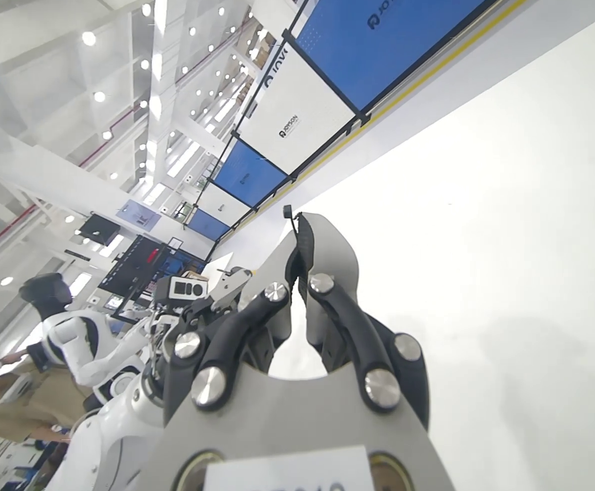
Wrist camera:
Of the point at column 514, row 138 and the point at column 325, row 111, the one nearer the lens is the point at column 514, row 138.
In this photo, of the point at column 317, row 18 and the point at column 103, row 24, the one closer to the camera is the point at column 317, row 18.
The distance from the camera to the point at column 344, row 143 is 7.2 feet.
